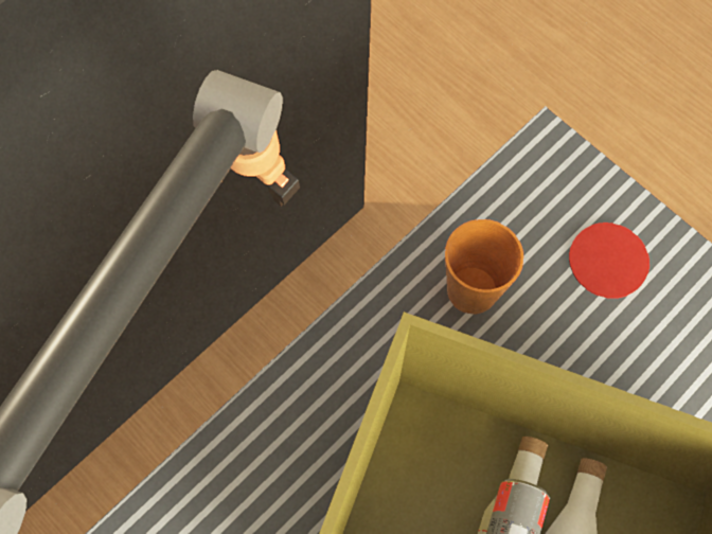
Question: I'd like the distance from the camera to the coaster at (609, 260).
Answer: roughly 120.5 centimeters

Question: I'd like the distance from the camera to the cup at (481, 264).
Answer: roughly 118.7 centimeters

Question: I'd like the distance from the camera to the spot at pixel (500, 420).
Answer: roughly 112.9 centimeters

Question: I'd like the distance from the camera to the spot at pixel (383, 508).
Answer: roughly 109.0 centimeters

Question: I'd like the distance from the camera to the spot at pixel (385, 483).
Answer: roughly 110.0 centimeters

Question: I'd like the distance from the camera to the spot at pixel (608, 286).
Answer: roughly 119.1 centimeters

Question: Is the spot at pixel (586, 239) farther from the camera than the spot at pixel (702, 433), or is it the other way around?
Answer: the spot at pixel (586, 239)

